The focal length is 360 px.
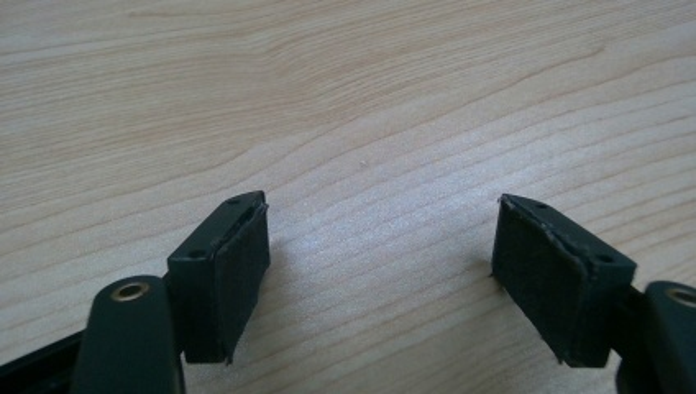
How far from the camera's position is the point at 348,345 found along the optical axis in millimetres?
95

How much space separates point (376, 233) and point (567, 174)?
70 millimetres

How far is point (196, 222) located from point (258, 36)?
0.299 feet

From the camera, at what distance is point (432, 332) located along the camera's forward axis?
0.318 feet

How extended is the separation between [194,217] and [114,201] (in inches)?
1.12

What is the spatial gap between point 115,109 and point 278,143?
0.07 metres

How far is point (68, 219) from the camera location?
11.3 cm

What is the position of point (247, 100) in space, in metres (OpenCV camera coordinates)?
(-0.039, -0.037, 0.138)

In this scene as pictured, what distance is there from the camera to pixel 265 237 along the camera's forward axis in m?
0.09

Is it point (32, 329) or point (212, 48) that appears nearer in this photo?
point (32, 329)

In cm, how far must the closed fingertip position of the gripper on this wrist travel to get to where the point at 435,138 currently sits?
4.0

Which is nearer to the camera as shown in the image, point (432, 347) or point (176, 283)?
point (176, 283)

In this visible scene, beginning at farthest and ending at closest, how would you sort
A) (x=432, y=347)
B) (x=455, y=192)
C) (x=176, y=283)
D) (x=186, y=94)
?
(x=186, y=94) > (x=455, y=192) > (x=432, y=347) > (x=176, y=283)

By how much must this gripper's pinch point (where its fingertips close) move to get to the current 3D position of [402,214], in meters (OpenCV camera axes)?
(0.008, -0.002, 0.001)

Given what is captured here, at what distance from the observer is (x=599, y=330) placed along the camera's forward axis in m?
0.06

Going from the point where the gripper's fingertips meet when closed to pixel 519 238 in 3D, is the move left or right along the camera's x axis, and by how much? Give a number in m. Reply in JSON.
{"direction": "right", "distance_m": 0.030}

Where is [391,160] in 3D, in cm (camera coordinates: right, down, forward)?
(1.5, -1.3, 12.5)

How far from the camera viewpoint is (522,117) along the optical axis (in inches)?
5.31

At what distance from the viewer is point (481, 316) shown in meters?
0.10

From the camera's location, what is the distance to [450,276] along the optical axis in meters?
0.10

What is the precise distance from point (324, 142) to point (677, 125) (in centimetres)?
13.3

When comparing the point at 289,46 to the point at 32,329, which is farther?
the point at 289,46

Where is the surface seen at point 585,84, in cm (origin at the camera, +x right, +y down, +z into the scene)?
(9.6, -4.6, 14.4)

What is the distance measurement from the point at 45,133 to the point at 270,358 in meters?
0.12

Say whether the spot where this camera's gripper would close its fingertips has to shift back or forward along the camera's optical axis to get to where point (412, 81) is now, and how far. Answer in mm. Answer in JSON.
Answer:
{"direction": "forward", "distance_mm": 31}

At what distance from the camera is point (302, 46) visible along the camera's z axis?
0.505 feet

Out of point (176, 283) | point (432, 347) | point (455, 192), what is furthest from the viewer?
point (455, 192)
